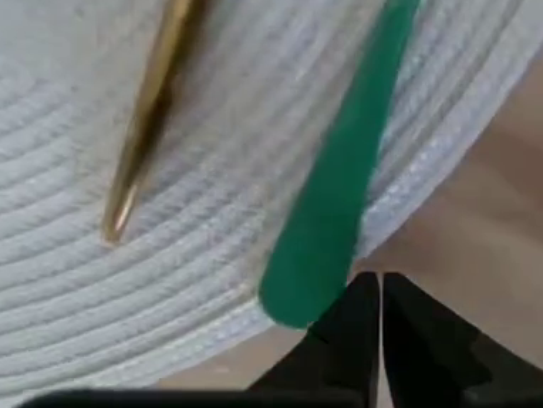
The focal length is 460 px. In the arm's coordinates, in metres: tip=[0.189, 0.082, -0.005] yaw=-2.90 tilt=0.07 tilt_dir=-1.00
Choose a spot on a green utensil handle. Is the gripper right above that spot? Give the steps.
Green utensil handle: pixel (350, 171)
Where the gripper would land: (382, 273)
Gap right in the picture ~ -0.009 m
Gap up in the picture ~ 0.028 m
Picture right, in the arm's axes = (cos(yaw), sin(yaw)) = (cos(-2.90), sin(-2.90)) = (-0.971, -0.239)
Picture up, in the arm's axes = (-sin(yaw), cos(yaw)) = (0.239, -0.971)
Move = gap right * picture right + gap up * picture up = -0.009 * (-0.971, -0.239) + 0.028 * (0.239, -0.971) = (0.015, -0.025) m
Target = tip + move = (0.189, 0.082) + (0.015, -0.025) = (0.204, 0.057) m
Distance to move = sqrt(0.015**2 + (-0.025)**2) = 0.029 m
Lined up (within 0.02 m)? 0.029 >= 0.02, so no
